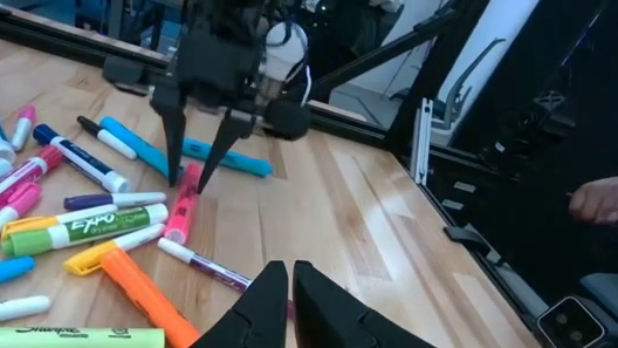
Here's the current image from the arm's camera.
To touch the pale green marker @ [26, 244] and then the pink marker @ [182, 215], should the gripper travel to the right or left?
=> Right
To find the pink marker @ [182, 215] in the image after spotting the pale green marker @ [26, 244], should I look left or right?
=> Right
